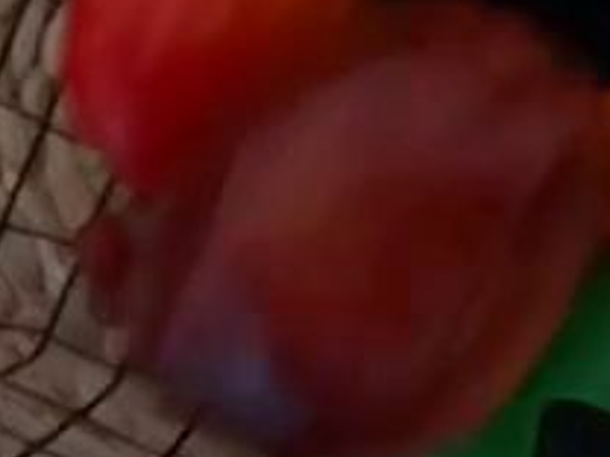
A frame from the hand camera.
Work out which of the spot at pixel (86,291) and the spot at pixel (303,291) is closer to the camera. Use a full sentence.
When the spot at pixel (86,291) and the spot at pixel (303,291) are compared by distance to the camera, the closer is the spot at pixel (303,291).
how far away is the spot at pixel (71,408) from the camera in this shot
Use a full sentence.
The spot at pixel (71,408) sits 0.280 metres from the camera.
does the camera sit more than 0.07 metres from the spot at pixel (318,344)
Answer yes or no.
yes
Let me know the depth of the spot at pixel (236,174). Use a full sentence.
From the lens, the spot at pixel (236,174) is about 0.169 metres away.
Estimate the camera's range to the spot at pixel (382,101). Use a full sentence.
From the viewpoint of this photo, the spot at pixel (382,101) is 0.165 metres away.
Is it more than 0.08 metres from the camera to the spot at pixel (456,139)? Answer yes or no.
yes
